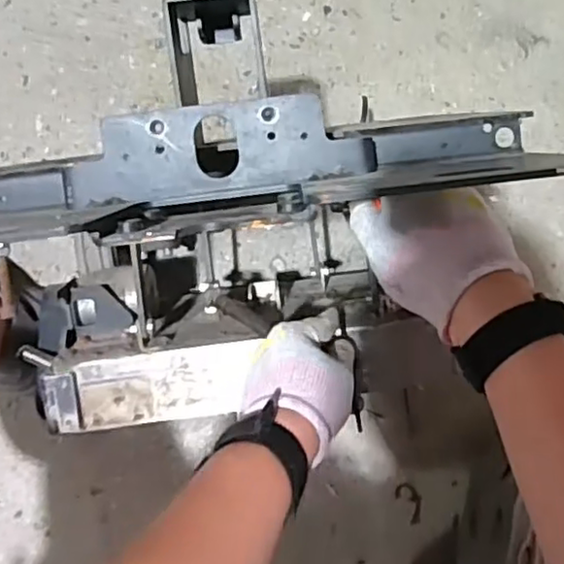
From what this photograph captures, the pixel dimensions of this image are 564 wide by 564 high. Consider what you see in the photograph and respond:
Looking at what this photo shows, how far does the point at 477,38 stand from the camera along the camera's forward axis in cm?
82.3

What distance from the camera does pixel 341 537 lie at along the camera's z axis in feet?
2.558

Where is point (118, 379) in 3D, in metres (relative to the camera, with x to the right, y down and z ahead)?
(-0.138, 0.078, 0.583)

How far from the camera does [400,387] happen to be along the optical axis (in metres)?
0.783

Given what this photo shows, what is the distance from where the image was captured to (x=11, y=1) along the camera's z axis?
0.854 metres

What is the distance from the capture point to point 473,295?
0.361m

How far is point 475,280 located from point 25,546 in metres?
0.636

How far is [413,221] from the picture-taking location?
39.0 centimetres

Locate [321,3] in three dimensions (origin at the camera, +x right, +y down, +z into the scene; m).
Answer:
(0.055, -0.387, 0.840)

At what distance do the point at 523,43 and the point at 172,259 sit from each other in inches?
21.61

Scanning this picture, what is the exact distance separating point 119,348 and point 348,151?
31.1 centimetres

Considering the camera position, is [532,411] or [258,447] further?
[258,447]

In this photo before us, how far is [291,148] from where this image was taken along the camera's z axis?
37.2 cm

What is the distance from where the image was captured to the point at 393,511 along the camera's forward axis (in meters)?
0.777

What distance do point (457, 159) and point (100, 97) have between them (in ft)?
1.918

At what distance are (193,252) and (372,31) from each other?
382mm

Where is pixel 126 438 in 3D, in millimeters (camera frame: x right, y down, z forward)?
(-175, 171, 792)

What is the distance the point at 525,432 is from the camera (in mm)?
342

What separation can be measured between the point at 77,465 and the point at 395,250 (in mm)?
548
